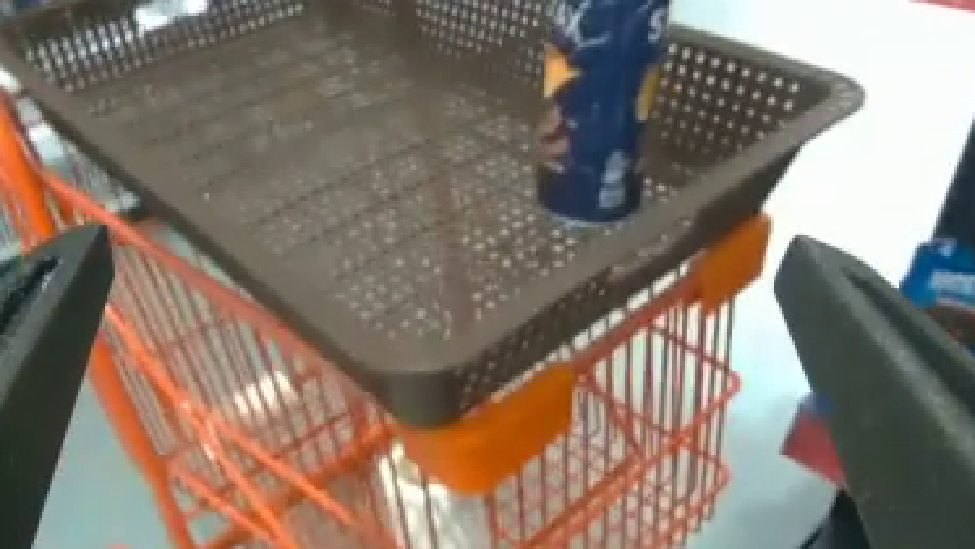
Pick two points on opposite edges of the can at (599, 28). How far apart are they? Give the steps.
Physical size ≈ 5.6 cm
Edge pixels: (553, 21), (661, 39)
Size in pixels = sqrt((661 - 553)^2 + (39 - 21)^2) = 109 px
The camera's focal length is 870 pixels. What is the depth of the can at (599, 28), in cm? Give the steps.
Depth = focal length * physical size / size in pixels = 870 * 5.6 / 109 = 44.7 cm
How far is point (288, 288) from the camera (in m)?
0.401
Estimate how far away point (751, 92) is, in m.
0.529
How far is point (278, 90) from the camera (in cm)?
69.0
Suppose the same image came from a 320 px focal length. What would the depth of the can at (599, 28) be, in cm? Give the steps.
Depth = focal length * physical size / size in pixels = 320 * 5.6 / 109 = 16.4 cm
